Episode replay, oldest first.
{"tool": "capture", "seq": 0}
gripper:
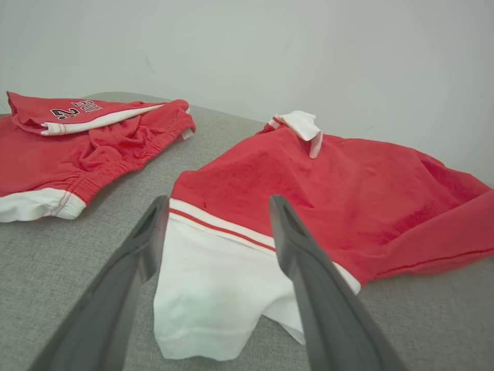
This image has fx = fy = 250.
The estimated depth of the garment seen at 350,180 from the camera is 0.311 metres.
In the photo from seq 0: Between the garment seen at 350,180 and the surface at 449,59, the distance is 0.473 metres.
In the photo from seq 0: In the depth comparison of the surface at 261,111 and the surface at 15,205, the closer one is the surface at 15,205.
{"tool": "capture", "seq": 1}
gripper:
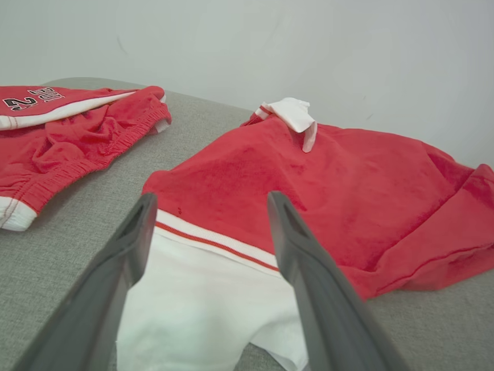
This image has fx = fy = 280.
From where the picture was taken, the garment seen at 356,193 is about 0.285 metres away.
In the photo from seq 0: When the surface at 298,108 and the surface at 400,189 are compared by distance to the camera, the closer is the surface at 400,189.
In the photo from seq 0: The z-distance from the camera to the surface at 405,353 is 0.180 metres.
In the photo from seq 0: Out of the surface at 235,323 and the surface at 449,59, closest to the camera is the surface at 235,323.
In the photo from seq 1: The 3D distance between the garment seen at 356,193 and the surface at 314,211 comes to 0.068 metres.
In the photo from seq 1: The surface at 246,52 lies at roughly 0.548 metres from the camera.
